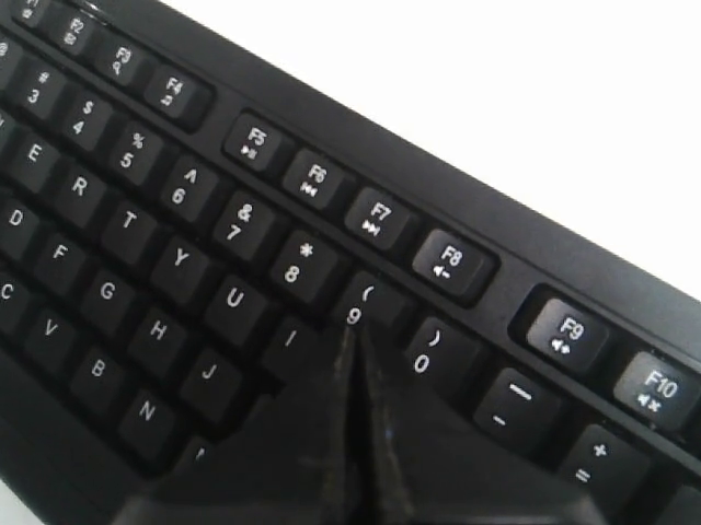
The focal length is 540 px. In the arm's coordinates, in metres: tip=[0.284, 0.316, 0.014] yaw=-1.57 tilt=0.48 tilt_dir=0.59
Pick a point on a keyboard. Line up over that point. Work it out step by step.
Keyboard: at (130, 220)
Spot straight below the gripper: (362, 386)
Offset right in the picture ≈ -0.066 m
Offset up in the picture ≈ 0.039 m
Picture right, in the arm's axes = (cos(yaw), sin(yaw)) = (cos(-1.57), sin(-1.57)) = (0.001, -1.000)
Picture up, in the arm's axes = (-sin(yaw), cos(yaw)) = (1.000, 0.001)
Move = offset right × picture right + offset up × picture up = -0.066 × (0.001, -1.000) + 0.039 × (1.000, 0.001) = (0.039, 0.066) m
Target = tip + move = (0.284, 0.316) + (0.039, 0.066) = (0.323, 0.382) m
Distance to move = √(0.039² + 0.066²) = 0.077 m
Lined up already (within 0.02 m)? 0.077 ≥ 0.02, so no
